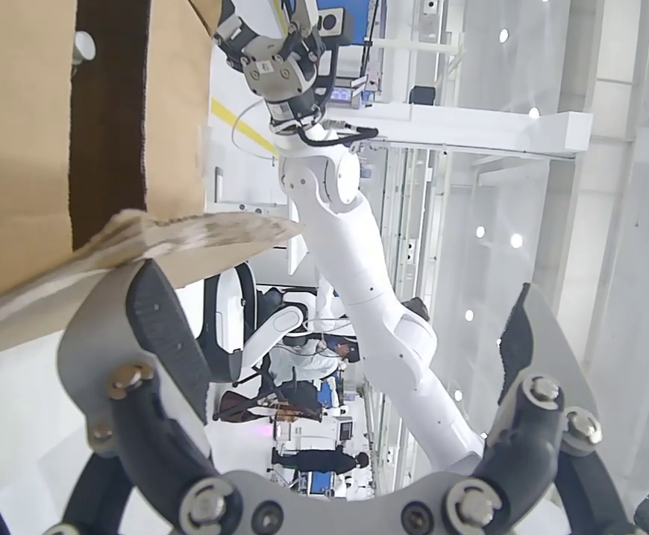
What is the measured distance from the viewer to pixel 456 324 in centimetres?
735.7

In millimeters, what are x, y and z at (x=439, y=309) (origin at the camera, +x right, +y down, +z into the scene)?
(2455, 900, 7471)

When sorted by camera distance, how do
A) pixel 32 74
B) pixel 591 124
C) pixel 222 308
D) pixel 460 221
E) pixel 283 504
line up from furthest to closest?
pixel 460 221 → pixel 591 124 → pixel 222 308 → pixel 32 74 → pixel 283 504

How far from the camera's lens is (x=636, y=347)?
472.6 centimetres

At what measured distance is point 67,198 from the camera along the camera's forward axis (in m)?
0.163

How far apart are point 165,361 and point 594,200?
22.386ft

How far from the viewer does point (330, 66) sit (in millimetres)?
432

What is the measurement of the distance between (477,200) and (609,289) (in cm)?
293.1

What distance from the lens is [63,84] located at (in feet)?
0.505

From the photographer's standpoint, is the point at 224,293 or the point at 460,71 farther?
the point at 460,71

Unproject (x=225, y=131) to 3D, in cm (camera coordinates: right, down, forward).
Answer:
(-74.8, -103.2, 271.9)

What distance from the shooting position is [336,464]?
16.409 feet

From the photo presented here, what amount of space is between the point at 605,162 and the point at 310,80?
658.9 centimetres

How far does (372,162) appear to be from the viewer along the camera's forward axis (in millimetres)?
7535

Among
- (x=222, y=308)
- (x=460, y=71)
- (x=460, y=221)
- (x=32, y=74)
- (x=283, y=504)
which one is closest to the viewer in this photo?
(x=283, y=504)

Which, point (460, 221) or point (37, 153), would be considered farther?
point (460, 221)

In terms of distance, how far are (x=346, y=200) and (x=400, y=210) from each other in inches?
298.08

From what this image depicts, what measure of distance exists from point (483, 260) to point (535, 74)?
11.255 feet

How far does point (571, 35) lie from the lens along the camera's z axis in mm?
5024

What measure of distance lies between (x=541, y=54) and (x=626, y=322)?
4.421m

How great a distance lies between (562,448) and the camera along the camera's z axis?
0.072 m

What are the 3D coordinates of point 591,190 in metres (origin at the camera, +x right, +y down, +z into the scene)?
(4.166, -1.211, 5.266)

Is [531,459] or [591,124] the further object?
[591,124]
